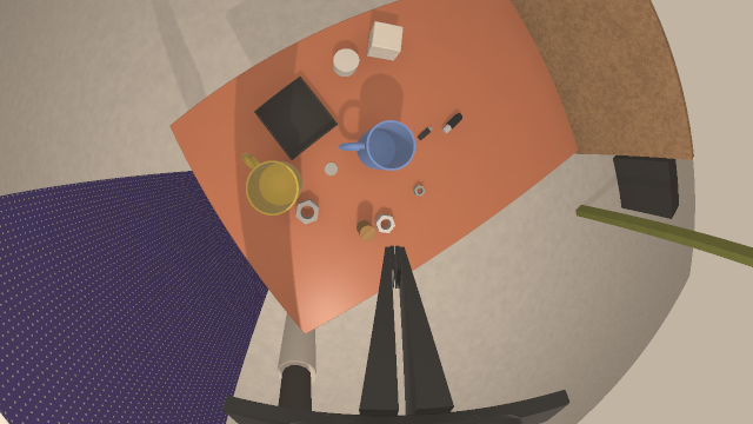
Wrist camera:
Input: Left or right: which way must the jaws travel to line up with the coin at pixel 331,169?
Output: Looks like left.
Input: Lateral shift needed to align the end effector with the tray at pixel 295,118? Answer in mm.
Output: Around 158 millimeters to the left.
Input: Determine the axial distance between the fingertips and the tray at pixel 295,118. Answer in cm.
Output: 37.3 centimeters in the pointing direction.
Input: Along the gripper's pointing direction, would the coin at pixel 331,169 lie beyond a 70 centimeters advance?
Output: no
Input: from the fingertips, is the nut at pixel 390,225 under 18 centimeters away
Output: no
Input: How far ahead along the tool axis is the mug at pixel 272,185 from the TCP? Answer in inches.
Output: Estimated 12.7 inches.
